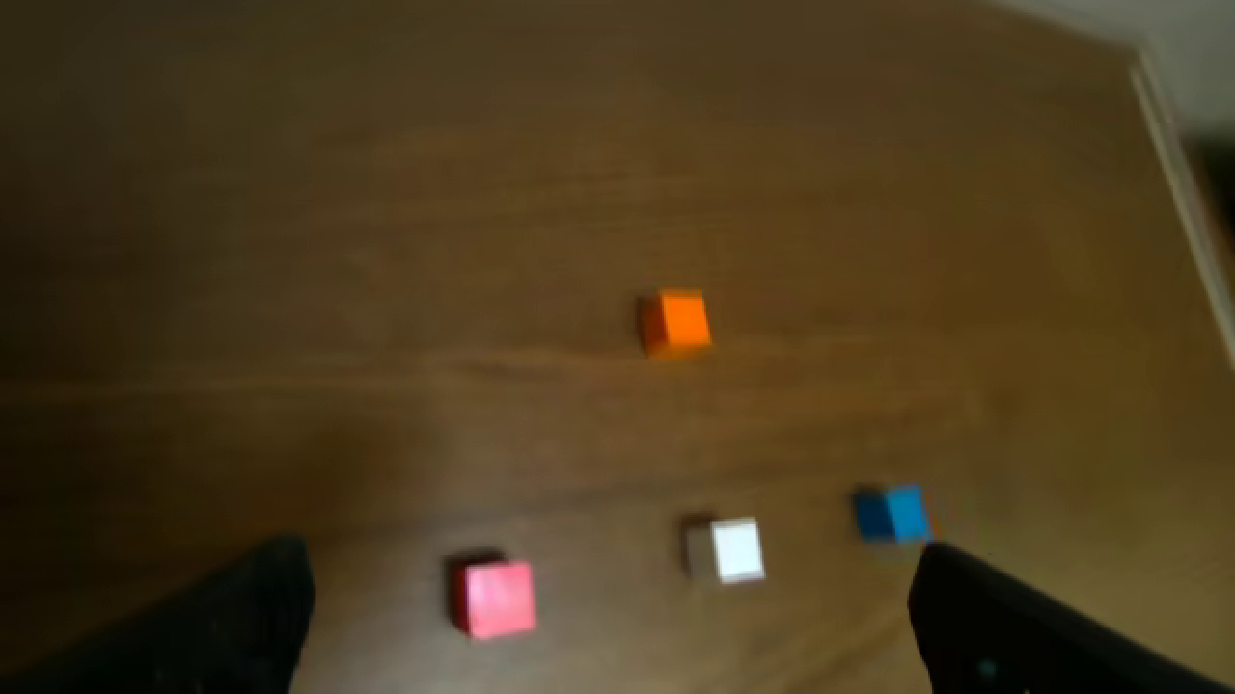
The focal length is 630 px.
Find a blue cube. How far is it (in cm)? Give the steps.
Position in the image: (894, 521)
Edges: (857, 519), (924, 513)
Span in pixels = √((924 - 857)² + (519 - 513)²) = 67 px
Physical span ≈ 3.6 cm
Depth = focal length × physical span / span in pixels = 630 × 3.6 / 67 = 33.9 cm
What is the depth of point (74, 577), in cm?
21.8
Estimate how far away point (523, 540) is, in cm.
28.3
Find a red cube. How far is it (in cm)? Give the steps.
Position in the image: (494, 604)
Edges: (456, 604), (533, 595)
Span in pixels = √((533 - 456)² + (604 - 595)²) = 78 px
Physical span ≈ 3.1 cm
Depth = focal length × physical span / span in pixels = 630 × 3.1 / 78 = 25.0 cm
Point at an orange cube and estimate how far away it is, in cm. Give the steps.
Position in the image: (676, 330)
Edges: (640, 329), (705, 317)
Span in pixels = √((705 - 640)² + (329 - 317)²) = 66 px
Physical span ≈ 3.5 cm
Depth = focal length × physical span / span in pixels = 630 × 3.5 / 66 = 33.4 cm
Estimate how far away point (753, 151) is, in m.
0.429
